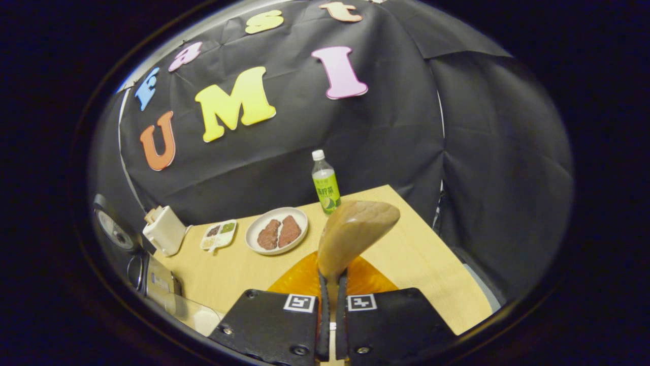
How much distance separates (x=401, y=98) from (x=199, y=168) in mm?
968

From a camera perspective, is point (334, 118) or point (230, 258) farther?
point (334, 118)

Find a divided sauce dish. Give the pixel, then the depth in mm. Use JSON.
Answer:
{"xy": [219, 234], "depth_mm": 473}

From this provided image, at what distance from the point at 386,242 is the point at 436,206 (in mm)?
689

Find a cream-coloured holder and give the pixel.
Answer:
[165, 229]

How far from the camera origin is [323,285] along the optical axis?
0.286ft

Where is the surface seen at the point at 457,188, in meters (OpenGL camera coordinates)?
(0.646, -0.008, -0.608)

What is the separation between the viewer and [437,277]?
0.662 feet

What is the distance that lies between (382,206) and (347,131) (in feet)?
1.925

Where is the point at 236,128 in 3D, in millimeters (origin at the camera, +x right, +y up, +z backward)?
(-373, 274, -551)

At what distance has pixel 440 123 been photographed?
58.9cm

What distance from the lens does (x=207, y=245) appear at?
1.365 ft

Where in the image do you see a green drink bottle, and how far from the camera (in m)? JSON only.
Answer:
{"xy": [325, 181], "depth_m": 0.416}

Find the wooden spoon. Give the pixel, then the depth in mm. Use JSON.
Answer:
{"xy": [353, 234], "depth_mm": 75}

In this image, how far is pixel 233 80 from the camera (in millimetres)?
463

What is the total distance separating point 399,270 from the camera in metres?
0.254

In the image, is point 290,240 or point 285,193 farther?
point 285,193

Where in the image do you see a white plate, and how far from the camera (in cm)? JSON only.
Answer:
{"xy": [277, 229], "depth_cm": 46.5}

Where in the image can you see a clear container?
(196, 314)

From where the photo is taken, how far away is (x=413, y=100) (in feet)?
1.800

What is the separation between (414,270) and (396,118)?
2.080 ft

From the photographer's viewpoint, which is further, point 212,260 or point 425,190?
point 425,190

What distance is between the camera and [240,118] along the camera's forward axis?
0.541m
